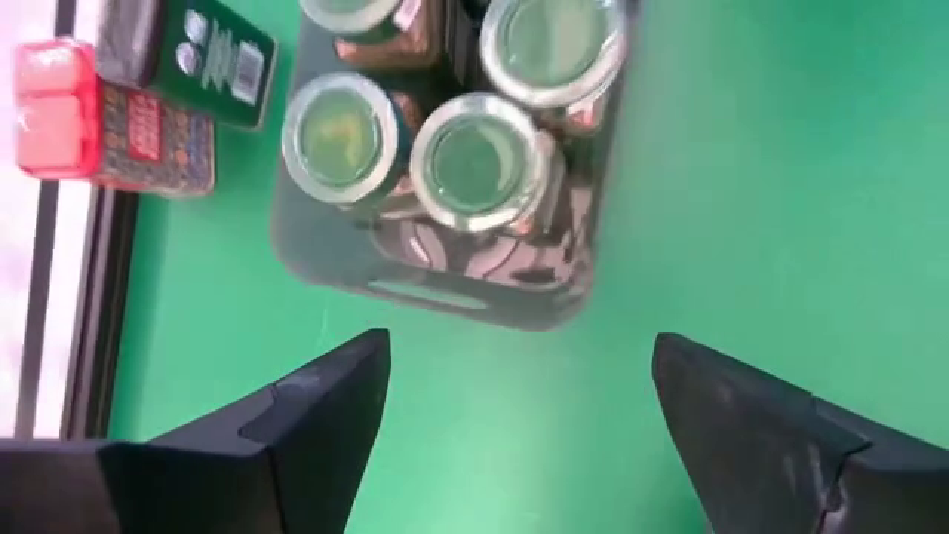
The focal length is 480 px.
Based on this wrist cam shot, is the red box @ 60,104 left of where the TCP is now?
yes
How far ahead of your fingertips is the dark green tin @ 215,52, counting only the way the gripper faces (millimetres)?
176
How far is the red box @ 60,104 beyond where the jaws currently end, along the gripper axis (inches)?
5.7
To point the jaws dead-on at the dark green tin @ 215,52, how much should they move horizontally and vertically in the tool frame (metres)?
left 0.148; up 0.078
